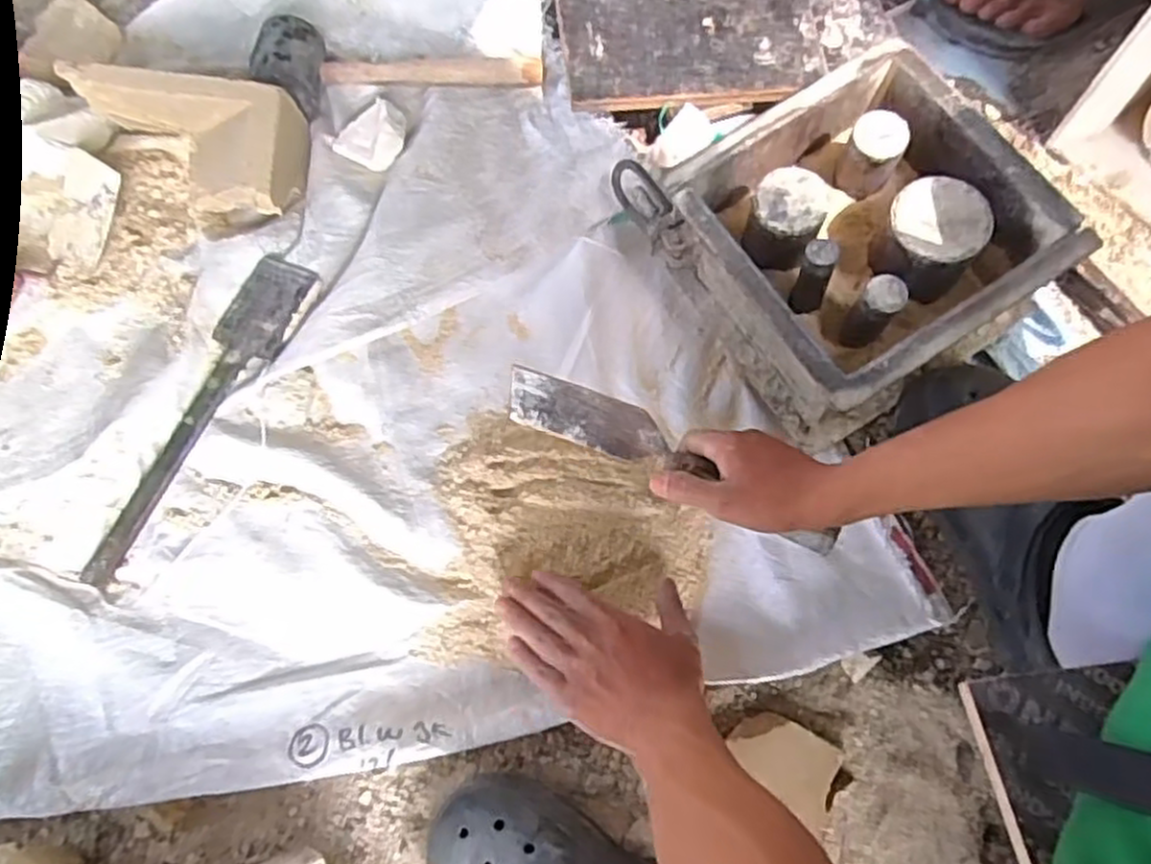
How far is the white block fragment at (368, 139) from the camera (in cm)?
75.1
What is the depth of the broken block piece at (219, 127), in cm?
71.0
